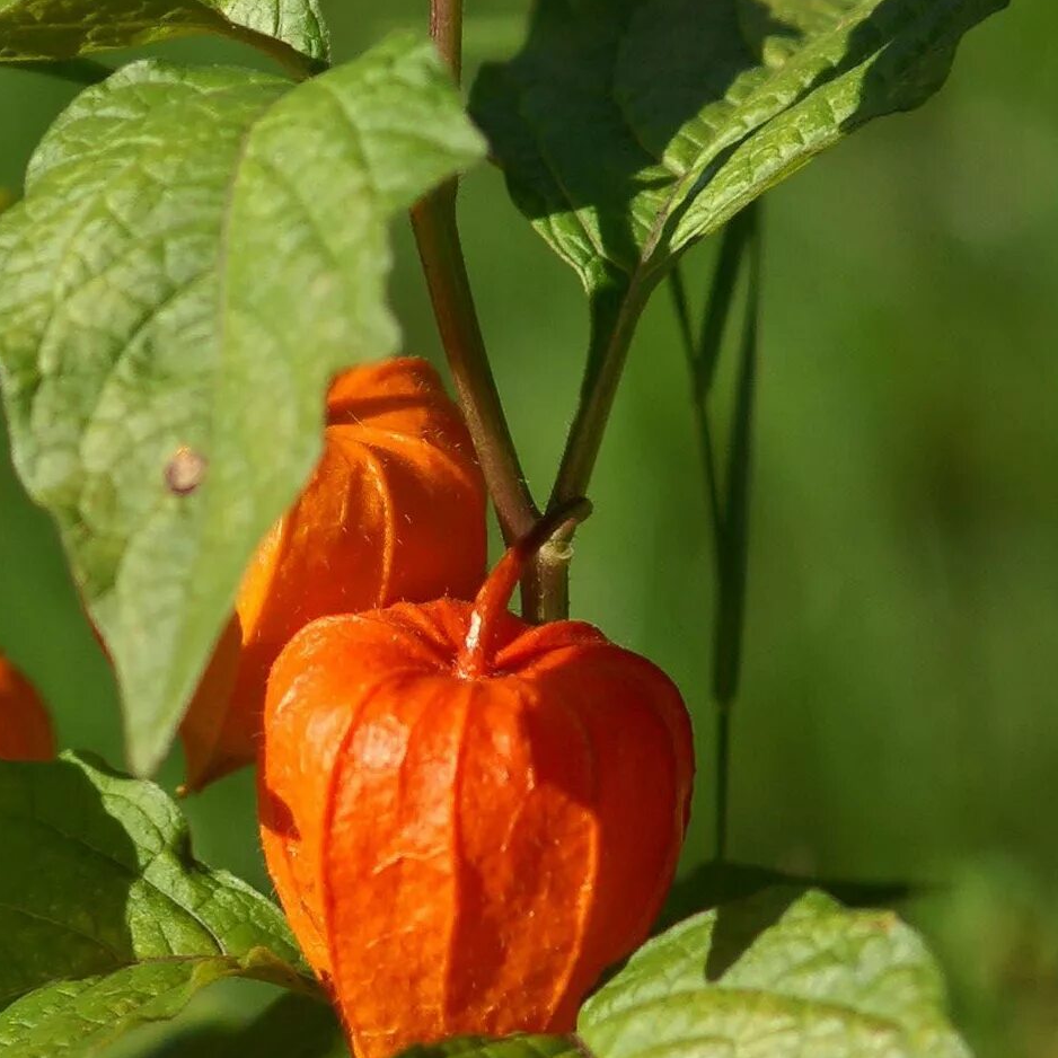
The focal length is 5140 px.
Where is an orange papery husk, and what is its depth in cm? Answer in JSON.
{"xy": [472, 816], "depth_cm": 49.3}
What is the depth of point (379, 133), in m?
0.464
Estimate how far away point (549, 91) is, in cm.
56.8
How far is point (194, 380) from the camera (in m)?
0.461
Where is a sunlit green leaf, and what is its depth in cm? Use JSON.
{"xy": [197, 322], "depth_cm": 46.5}
